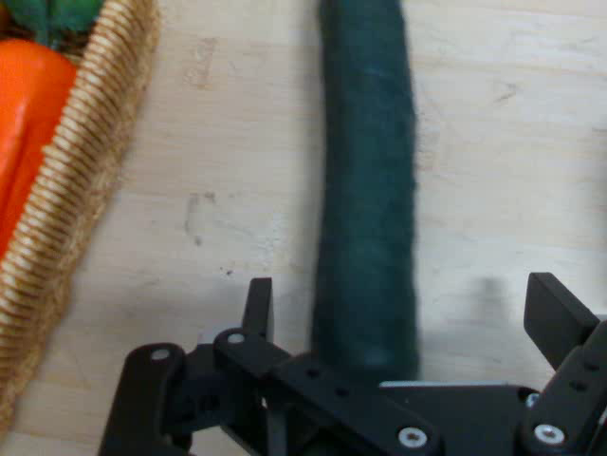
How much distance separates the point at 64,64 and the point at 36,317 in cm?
9.0

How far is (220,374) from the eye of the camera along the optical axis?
0.13 m

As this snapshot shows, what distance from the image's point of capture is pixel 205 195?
22.9 cm

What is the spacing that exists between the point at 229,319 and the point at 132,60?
104mm

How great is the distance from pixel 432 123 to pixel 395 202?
2.10 inches

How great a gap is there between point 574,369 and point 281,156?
14.4 centimetres

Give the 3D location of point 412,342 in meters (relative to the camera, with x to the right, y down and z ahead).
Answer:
(0.036, 0.038, 0.190)

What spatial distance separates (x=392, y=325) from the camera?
7.22 inches

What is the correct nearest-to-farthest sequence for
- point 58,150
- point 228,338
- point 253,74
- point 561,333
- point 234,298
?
point 228,338
point 561,333
point 58,150
point 234,298
point 253,74

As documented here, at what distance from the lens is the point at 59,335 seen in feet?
0.72

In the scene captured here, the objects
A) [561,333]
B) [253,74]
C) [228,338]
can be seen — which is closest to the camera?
[228,338]

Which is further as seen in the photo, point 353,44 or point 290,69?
point 290,69

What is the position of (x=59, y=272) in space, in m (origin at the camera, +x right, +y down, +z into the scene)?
(-0.088, 0.016, 0.207)

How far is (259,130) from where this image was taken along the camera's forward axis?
0.23 m

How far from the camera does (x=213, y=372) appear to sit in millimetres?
132

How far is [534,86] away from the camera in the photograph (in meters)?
0.23

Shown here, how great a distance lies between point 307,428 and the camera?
110mm

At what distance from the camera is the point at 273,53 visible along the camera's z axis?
9.56 inches

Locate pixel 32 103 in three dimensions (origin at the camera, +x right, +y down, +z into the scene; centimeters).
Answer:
(-9.1, -4.2, 19.4)

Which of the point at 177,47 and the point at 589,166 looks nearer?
the point at 589,166

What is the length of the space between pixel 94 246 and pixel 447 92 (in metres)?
0.15

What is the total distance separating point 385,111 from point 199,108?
0.266 ft

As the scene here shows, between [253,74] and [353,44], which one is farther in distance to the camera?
[253,74]
